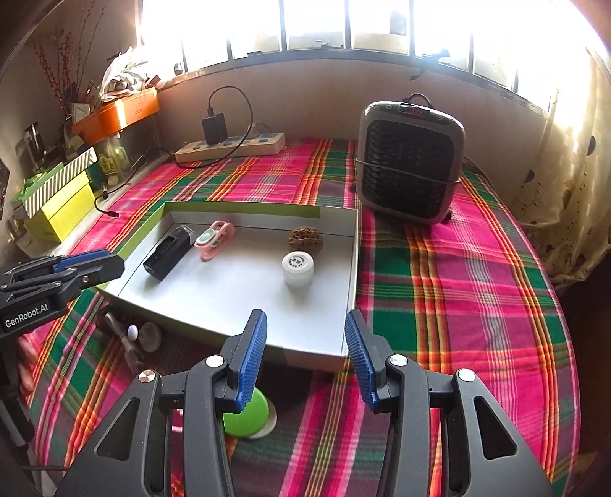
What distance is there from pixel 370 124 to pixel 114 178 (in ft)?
2.047

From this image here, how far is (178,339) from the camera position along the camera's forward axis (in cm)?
16.8

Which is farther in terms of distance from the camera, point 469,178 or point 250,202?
point 469,178

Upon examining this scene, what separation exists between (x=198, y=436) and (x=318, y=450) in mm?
108

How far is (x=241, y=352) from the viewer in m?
0.083

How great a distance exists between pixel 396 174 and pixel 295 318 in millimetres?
176

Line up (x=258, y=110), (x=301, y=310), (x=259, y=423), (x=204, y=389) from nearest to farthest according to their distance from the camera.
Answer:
(x=204, y=389) → (x=259, y=423) → (x=301, y=310) → (x=258, y=110)

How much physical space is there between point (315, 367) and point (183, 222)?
0.245 m

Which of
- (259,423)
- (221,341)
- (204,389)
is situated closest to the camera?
(204,389)

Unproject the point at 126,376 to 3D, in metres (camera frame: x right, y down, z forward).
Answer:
(-0.153, 0.103, 0.140)

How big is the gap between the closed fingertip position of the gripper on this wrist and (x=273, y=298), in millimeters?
72

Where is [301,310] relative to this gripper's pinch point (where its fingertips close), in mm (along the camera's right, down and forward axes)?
(-3, 7, 57)

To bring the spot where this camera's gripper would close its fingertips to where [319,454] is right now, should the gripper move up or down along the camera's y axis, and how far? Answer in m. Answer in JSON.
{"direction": "down", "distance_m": 0.087}

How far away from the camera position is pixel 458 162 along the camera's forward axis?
185 millimetres

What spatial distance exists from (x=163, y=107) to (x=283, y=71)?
0.357 m

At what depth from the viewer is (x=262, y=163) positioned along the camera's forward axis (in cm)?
40.2

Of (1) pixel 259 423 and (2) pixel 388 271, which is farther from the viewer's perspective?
(2) pixel 388 271

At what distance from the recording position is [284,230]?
0.254 m

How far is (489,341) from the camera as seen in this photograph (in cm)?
14.6

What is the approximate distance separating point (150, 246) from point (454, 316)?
1.094 ft

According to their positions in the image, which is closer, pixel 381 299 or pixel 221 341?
pixel 221 341

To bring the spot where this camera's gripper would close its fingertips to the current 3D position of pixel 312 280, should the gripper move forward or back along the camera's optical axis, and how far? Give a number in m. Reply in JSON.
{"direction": "forward", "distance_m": 0.077}

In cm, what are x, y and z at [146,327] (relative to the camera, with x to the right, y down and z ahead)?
(-13.2, 5.9, 15.8)

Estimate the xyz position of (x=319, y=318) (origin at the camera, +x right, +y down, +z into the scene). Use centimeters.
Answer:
(1.2, 4.8, 17.9)

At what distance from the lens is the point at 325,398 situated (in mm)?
137

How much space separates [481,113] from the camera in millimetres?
342

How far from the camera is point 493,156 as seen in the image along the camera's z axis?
396 millimetres
